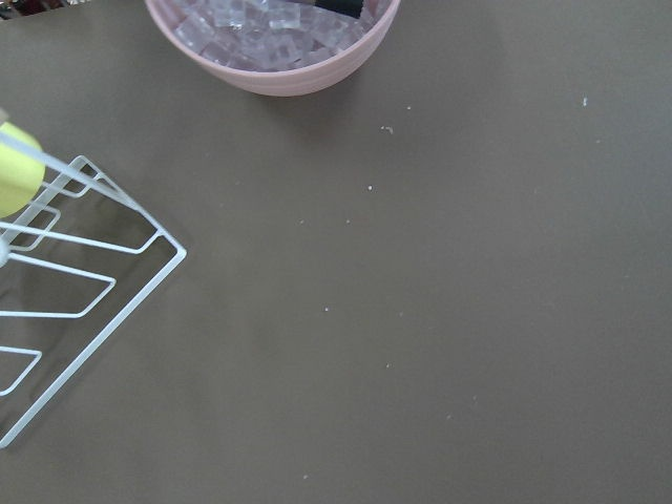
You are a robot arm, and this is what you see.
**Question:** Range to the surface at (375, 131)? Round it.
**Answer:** About 42 centimeters

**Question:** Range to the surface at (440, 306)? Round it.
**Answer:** About 39 centimeters

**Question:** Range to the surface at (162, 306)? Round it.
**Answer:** About 41 centimeters

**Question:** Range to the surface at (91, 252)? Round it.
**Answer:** About 42 centimeters

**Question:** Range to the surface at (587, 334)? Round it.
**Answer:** About 38 centimeters

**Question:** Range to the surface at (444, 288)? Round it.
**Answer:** About 39 centimeters

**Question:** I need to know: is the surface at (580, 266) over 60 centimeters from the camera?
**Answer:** Nope

